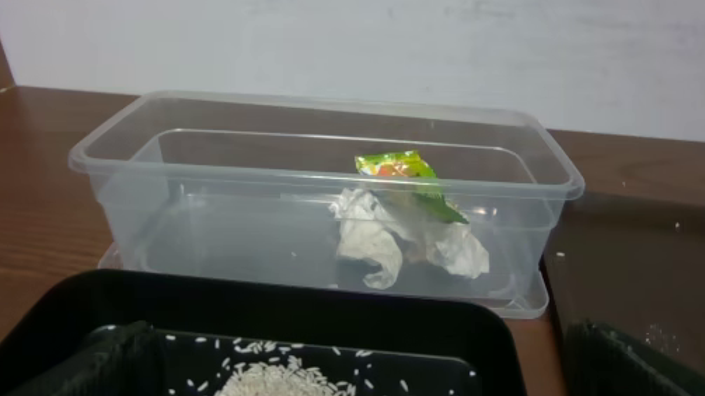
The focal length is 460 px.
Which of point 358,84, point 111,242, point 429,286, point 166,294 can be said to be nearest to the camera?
point 166,294

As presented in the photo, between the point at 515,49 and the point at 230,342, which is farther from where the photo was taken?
the point at 515,49

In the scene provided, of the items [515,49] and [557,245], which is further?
[515,49]

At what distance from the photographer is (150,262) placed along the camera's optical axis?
326 millimetres

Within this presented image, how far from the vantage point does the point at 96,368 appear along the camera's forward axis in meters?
0.07

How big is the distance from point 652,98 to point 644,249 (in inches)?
10.98

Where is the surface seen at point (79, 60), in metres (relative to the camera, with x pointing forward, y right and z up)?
(0.645, -0.389, 0.196)

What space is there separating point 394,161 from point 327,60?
0.868 feet

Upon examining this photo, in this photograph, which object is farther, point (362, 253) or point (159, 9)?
point (159, 9)

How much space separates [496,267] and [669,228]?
22.6cm

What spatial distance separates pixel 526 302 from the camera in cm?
32.9

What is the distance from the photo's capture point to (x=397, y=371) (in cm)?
28.3

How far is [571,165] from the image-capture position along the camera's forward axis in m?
0.29

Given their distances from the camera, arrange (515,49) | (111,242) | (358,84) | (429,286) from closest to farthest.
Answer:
(429,286) < (111,242) < (515,49) < (358,84)

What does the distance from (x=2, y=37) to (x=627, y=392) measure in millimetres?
832

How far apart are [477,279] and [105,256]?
27.7cm

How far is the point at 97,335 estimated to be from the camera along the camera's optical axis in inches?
11.77

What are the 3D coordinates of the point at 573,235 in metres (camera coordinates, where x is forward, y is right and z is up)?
(0.403, 0.198, -0.034)

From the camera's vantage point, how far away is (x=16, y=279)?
343 mm

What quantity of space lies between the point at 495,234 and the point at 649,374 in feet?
0.73

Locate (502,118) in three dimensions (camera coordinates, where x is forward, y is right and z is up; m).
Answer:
(0.376, 0.126, 0.067)

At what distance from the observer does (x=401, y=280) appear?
12.64 inches

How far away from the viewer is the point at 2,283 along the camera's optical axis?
1.117ft
